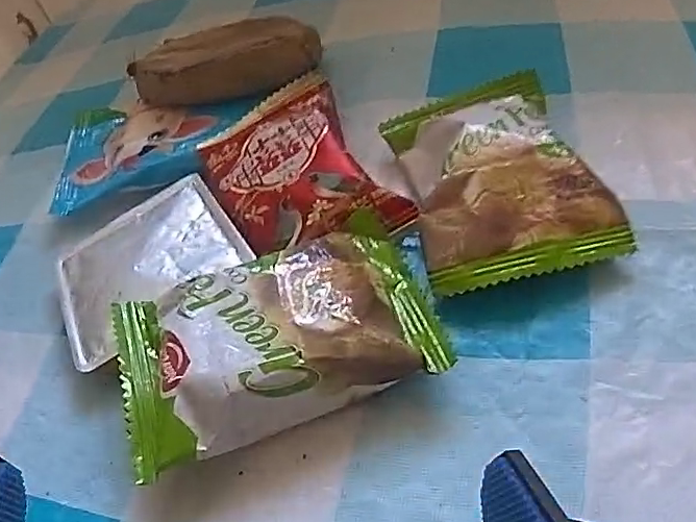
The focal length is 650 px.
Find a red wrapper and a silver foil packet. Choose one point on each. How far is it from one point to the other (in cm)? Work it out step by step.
Red wrapper: pixel (308, 175), depth ≈ 19.3 cm
Silver foil packet: pixel (142, 253), depth ≈ 21.1 cm
Offset in the image plane ≈ 5.8 cm
Depth offset = 21.1 - 19.3 = 1.8 cm
Straight-line distance = sqrt(offset in the image plane^2 + depth offset^2) = sqrt(5.8^2 + 1.8^2) = 6.1 cm
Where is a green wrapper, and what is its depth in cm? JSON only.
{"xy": [277, 347], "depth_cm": 15.0}
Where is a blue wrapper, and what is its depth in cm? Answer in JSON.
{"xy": [131, 149], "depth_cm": 25.3}
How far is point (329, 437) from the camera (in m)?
0.155
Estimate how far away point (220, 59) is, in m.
0.240
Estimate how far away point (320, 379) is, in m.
0.149
